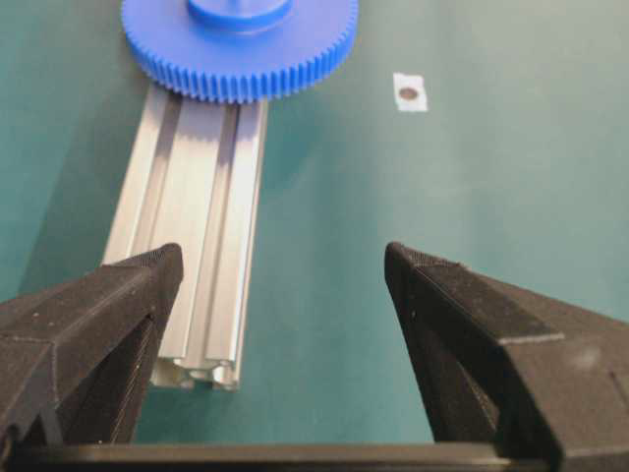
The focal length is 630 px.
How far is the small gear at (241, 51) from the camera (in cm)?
31.4
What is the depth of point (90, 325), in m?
0.11
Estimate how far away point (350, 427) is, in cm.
25.0
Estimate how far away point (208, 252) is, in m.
0.28
